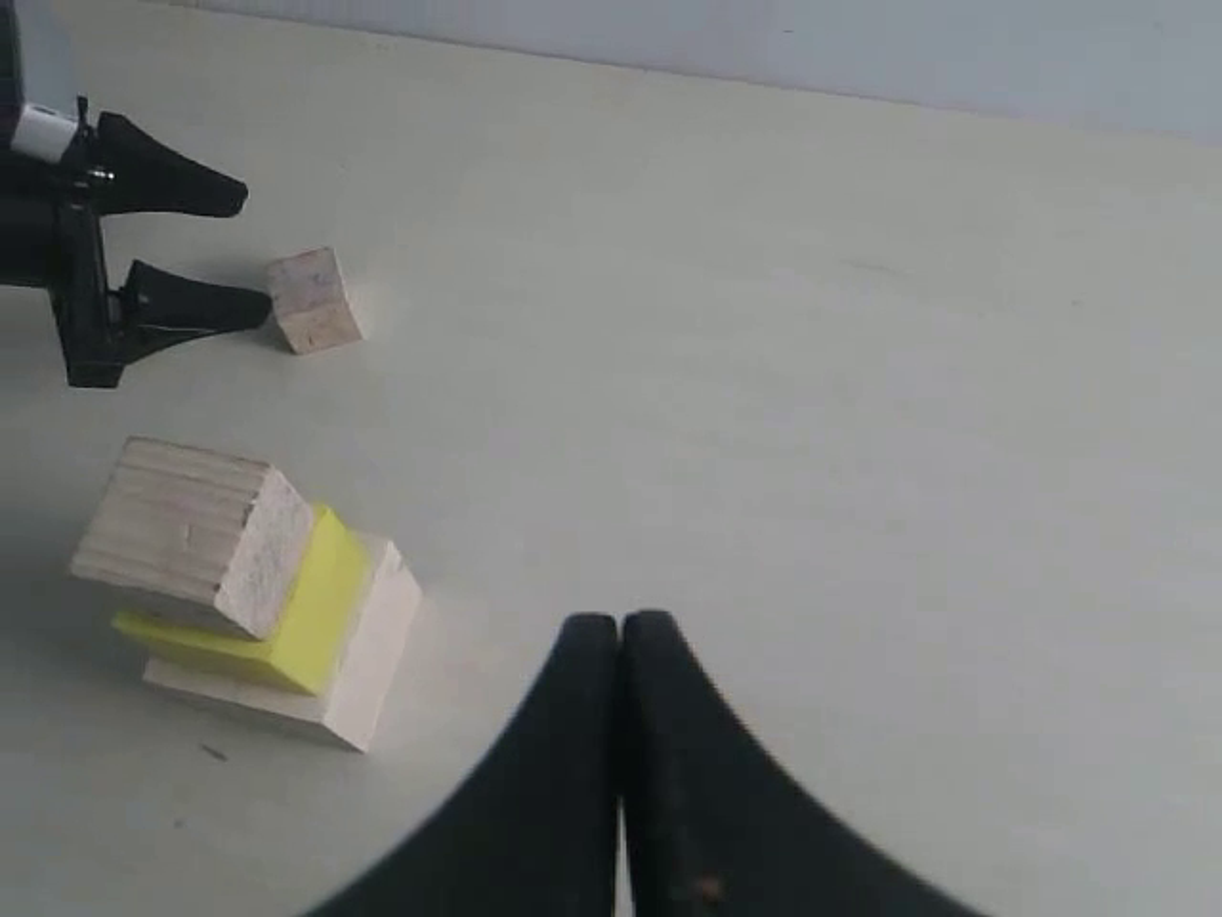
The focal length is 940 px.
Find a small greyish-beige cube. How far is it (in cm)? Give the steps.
Location: (197, 530)
Edge pixels: (103, 497), (295, 572)
Size in pixels = √((295 - 103)² + (572 - 497)²) = 206 px
Real size ≈ 6.7 cm
Distance from the camera = focal length × real size / size in pixels = 940 × 6.7 / 206 = 30.6 cm
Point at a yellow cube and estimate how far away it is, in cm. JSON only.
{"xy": [294, 660], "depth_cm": 35.3}
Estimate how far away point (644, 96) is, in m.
0.644
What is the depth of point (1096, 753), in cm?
44.3
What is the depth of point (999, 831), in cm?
42.8
